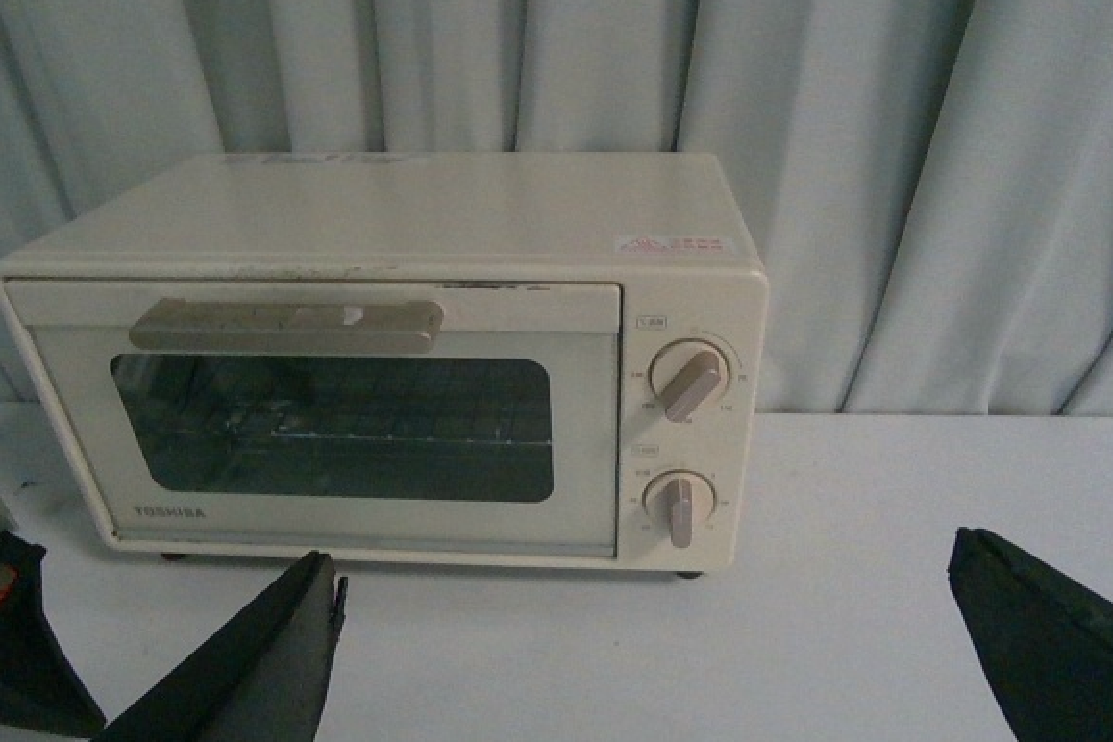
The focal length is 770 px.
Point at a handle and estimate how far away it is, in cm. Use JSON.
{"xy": [287, 323], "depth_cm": 32.9}
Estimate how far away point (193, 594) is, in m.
0.446
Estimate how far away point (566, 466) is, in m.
0.388
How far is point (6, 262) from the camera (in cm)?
35.0
